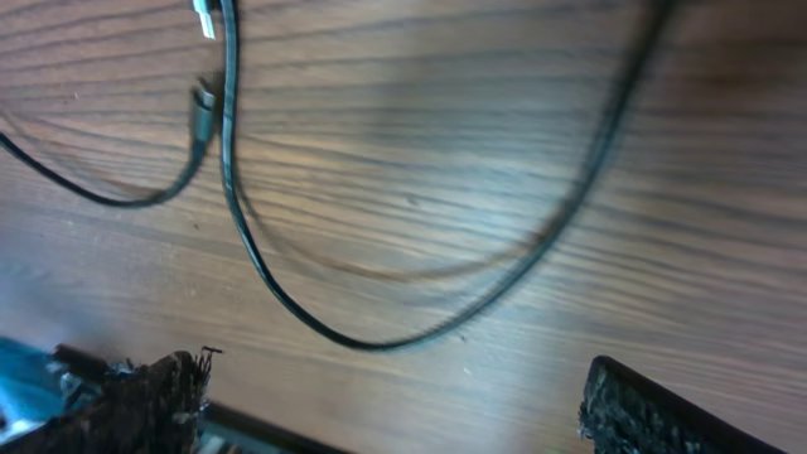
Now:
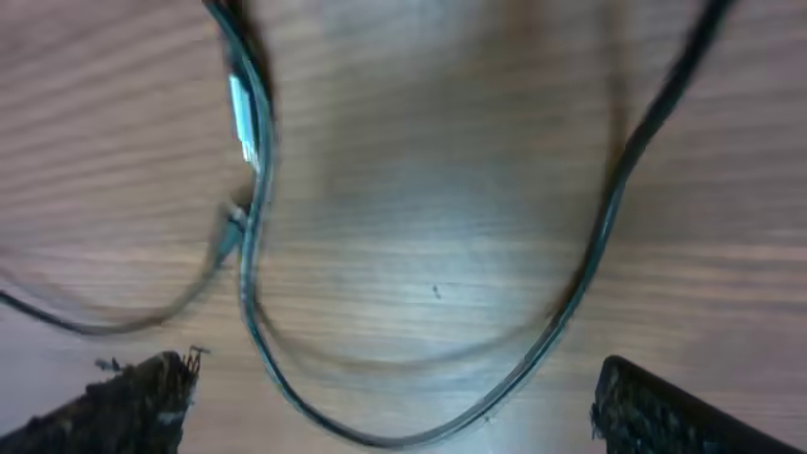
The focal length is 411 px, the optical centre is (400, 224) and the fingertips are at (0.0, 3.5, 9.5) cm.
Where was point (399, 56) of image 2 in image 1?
out of view
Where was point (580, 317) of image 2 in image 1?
[563, 252]
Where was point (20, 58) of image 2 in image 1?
out of view
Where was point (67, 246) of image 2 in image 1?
[73, 117]
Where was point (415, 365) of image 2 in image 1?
[394, 277]
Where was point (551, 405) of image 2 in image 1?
[527, 337]
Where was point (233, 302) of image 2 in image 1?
[222, 191]
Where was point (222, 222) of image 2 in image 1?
[195, 107]
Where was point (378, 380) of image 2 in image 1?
[360, 285]
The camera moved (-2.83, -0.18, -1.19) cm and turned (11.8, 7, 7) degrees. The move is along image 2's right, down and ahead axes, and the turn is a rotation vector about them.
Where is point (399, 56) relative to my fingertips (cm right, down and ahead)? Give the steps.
Match in image 1: out of view, so can't triangulate
Depth: about 12.7 cm
Right of the camera = (x - centre x) * depth / focal length = (399 - 400) * 12.7 / 411 = 0.0 cm
Down from the camera = (y - centre y) * depth / focal length = (56 - 224) * 12.7 / 411 = -5.2 cm
Offset = (right, down, depth) - fingertips = (0.0, -5.2, 12.7) - (0.0, 3.5, 9.5) = (0.0, -8.7, 3.2) cm
Would the fingertips close on that exact spot? no
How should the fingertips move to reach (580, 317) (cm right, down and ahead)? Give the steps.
Match in image 1: (563, 252)
Lens distortion: small
Without the rotation = (563, 252) rotated by (-11.8, -7, -7) degrees = (519, 319)
Disparity in x = 519 - 580 = -61 px
Pixels from centre = 519 - 400 = 119 px
Depth = (focal length * move right - pixels from centre * move ahead) / disparity = (411 * (-2.83) - 119 * (-1.19)) / (-61) = (-1163.13 - (-141.61)) / (-61) = -1021.52 / (-61) = 16.7 cm
Right of the camera = (x - centre x) * depth / focal length = (580 - 400) * 16.7 / 411 = 7.3 cm
Down from the camera = (y - centre y) * depth / focal length = (317 - 224) * 16.7 / 411 = 3.8 cm
Offset = (right, down, depth) - fingertips = (7.3, 3.8, 16.7) - (0.0, 3.5, 9.5) = (7.3, 0.3, 7.2) cm
Would the fingertips close on that exact spot? no
